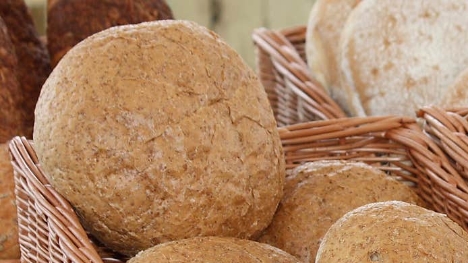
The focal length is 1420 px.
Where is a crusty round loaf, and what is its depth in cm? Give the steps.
Position in the image: (160, 137)
Edge pixels: (47, 81), (280, 194)
Size in pixels = sqrt((280 - 47)^2 + (194 - 81)^2) = 259 px
Real size: about 23.7 cm
Depth = focal length * real size / size in pixels = 1420 * 23.7 / 259 = 129.9 cm
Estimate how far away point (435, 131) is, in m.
1.443
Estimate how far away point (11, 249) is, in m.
1.445
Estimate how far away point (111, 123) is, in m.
1.273
